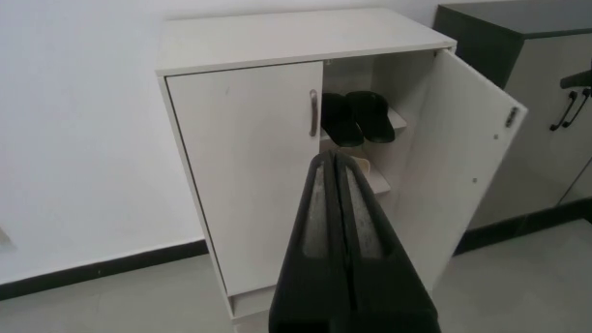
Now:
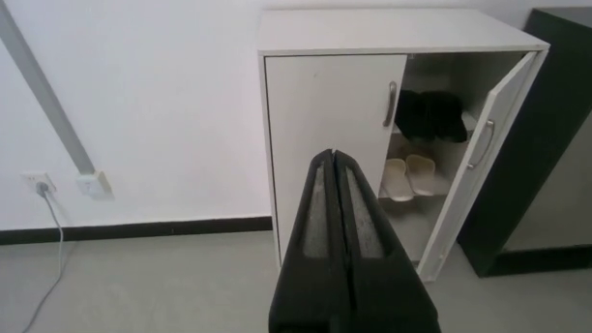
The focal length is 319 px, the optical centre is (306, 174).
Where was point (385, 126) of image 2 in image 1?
[312, 135]
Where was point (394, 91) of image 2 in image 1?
[315, 99]
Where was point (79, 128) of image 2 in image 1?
out of view
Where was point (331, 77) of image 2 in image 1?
[246, 92]
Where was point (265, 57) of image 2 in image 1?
[166, 77]
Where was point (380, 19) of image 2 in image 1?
[294, 24]
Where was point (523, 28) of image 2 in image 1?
[432, 25]
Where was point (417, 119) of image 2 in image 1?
[345, 123]
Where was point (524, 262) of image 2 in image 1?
[463, 244]
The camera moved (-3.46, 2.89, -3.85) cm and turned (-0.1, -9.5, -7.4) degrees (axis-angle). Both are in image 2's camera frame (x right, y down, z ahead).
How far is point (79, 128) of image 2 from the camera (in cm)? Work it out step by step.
Same point in image 1: out of view, so can't triangulate
Estimated depth ≈ 82.3 cm
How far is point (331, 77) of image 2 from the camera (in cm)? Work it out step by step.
Same point in image 1: (246, 92)
Lens distortion: small
Without the rotation = (246, 92) rotated by (0.1, 9.5, 7.4) degrees = (310, 89)
Parallax in x = 310 − 331 = -21 px
Pixels from centre = 310 − 306 = 4 px
Depth = (focal length × move right − pixels from centre × move ahead) ÷ parallax = (319 × (-3.46) − 4 × (-3.85)) ÷ (-21) = (-1103.74 − (-15.4)) ÷ (-21) = -1088.34 ÷ (-21) = 51.8 cm
